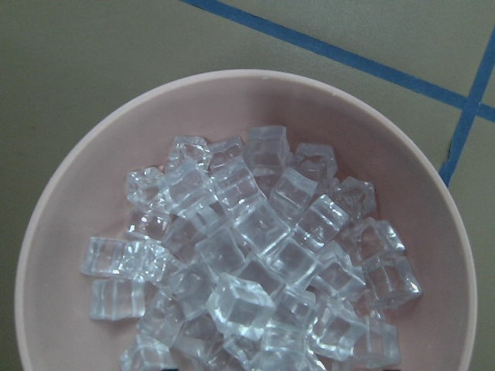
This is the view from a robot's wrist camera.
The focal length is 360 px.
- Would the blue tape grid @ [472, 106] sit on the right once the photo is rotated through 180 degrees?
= no
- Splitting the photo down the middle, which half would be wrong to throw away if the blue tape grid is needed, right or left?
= right
